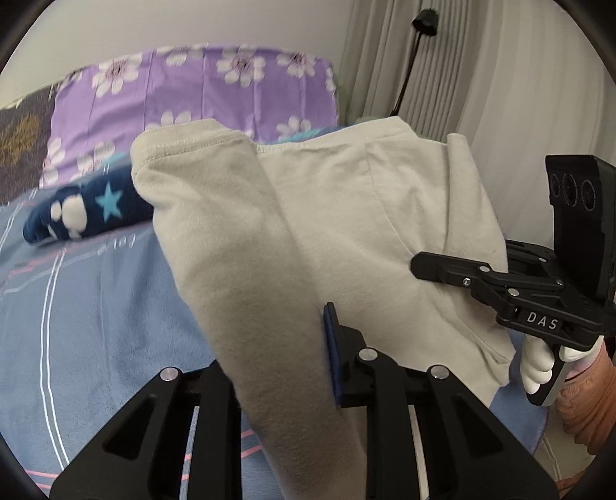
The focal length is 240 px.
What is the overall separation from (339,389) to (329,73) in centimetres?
146.6

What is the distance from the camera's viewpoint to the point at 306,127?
1058mm

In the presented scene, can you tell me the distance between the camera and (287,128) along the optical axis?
100.8 centimetres

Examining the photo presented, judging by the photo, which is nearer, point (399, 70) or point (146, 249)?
point (146, 249)

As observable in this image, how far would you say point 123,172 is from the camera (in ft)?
0.81

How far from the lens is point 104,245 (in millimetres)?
209

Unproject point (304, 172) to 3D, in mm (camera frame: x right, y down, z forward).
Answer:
(0, -53, 154)

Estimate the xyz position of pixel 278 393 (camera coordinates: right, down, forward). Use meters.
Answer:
(-0.008, 0.044, 0.063)

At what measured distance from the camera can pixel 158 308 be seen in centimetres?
16.1

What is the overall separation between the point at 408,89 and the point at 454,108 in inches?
11.85

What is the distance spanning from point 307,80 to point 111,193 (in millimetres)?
1156

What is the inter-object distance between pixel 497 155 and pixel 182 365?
4.025ft

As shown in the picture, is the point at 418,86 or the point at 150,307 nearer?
the point at 150,307

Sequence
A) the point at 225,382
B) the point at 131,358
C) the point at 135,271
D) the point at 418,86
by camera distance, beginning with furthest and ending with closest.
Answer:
1. the point at 418,86
2. the point at 135,271
3. the point at 131,358
4. the point at 225,382

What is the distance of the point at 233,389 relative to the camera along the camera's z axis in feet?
0.20

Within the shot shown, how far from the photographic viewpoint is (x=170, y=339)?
14.3 centimetres

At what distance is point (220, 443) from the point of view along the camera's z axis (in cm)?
4.0
